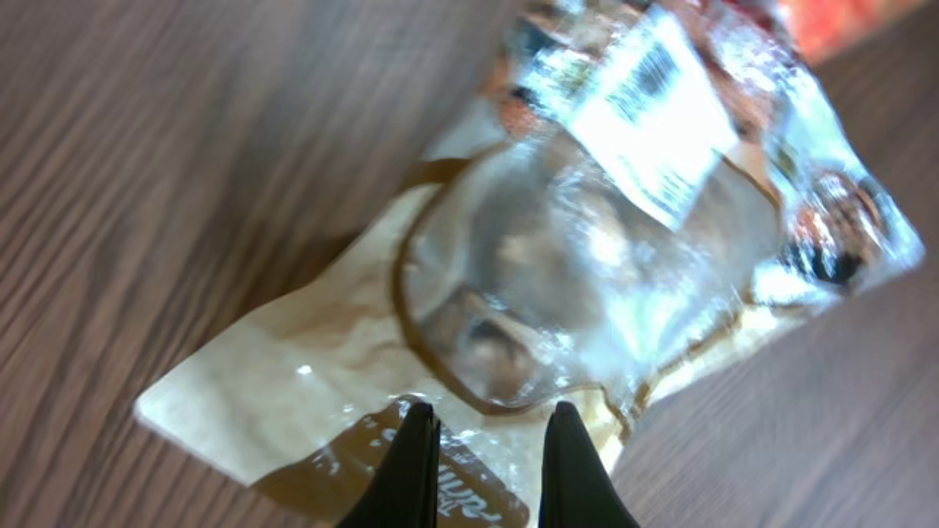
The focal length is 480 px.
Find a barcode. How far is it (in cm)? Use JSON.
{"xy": [647, 85], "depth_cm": 13.0}
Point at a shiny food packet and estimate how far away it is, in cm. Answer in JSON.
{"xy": [643, 211], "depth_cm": 14.3}
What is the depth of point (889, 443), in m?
0.218
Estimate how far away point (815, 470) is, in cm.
21.7
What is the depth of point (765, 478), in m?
0.215
